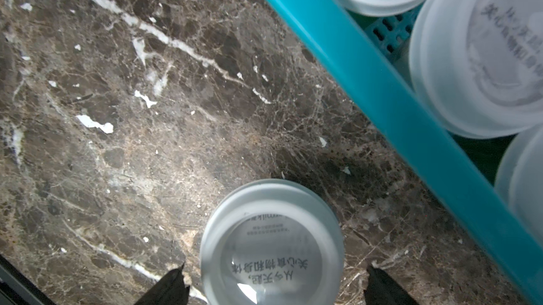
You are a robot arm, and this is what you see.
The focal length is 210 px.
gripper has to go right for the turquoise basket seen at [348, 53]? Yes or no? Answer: Yes
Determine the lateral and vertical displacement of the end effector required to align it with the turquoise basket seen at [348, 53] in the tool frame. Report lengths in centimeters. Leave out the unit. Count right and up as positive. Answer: 2.1, 8.5
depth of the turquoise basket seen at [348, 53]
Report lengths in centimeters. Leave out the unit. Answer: 6.2
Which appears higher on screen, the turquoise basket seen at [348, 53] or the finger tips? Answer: The turquoise basket seen at [348, 53]
